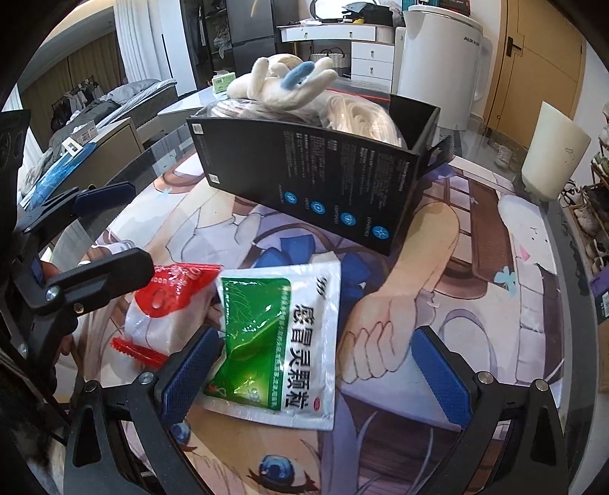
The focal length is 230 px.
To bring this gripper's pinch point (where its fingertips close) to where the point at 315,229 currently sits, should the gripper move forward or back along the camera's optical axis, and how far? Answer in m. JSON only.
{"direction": "forward", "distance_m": 0.033}

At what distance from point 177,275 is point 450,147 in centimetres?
18.8

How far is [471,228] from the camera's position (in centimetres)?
16.2

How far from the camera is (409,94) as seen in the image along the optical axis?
30.2 centimetres

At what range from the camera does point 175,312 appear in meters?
0.103

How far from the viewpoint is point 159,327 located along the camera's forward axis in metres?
0.098

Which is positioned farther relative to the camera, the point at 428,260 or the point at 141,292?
the point at 428,260

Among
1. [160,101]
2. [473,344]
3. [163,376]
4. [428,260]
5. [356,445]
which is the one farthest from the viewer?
[160,101]

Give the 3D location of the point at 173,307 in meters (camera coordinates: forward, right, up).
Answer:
(0.105, -0.074, -0.023)

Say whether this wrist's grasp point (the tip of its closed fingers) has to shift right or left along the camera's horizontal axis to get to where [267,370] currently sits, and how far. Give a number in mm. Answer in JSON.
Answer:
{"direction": "left", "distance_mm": 23}

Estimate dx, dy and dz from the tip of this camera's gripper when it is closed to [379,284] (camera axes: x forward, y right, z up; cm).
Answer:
(0.7, 3.7, 2.4)

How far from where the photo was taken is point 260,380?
9.6 cm

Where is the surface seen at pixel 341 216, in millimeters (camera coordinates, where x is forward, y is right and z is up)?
(144, 16, 29)

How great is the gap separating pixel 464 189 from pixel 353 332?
18.6cm

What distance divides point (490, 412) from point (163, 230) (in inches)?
9.30

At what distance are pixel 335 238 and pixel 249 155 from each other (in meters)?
0.083

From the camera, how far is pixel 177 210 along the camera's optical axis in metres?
0.184

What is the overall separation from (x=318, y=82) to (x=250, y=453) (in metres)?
0.214

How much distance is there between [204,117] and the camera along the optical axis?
0.134 m

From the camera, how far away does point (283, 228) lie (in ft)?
0.538

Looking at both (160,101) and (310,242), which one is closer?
(310,242)

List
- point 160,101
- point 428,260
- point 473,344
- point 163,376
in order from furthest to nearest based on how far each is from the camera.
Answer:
point 160,101 > point 428,260 > point 473,344 > point 163,376

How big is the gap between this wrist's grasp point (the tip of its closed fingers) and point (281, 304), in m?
0.031

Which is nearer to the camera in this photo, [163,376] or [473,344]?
[163,376]

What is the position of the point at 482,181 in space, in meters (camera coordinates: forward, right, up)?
(0.205, 0.190, 0.094)

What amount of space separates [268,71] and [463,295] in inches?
8.18

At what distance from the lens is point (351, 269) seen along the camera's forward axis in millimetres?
143
